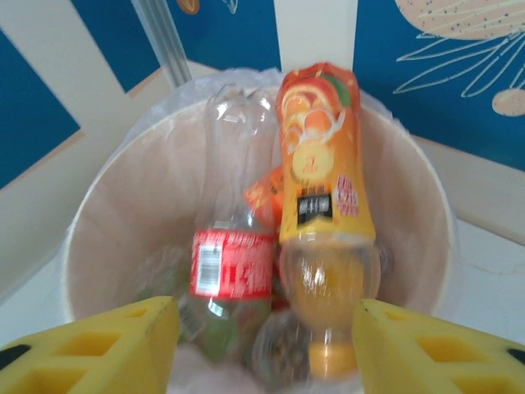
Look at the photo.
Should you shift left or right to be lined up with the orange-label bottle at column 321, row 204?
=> right
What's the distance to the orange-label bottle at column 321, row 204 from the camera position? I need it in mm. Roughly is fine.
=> 197
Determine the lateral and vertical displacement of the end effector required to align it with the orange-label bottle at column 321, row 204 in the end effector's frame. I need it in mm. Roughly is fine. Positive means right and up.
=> 34, -21
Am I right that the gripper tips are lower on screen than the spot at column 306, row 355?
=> no
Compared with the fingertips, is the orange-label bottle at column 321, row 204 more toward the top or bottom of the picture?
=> top
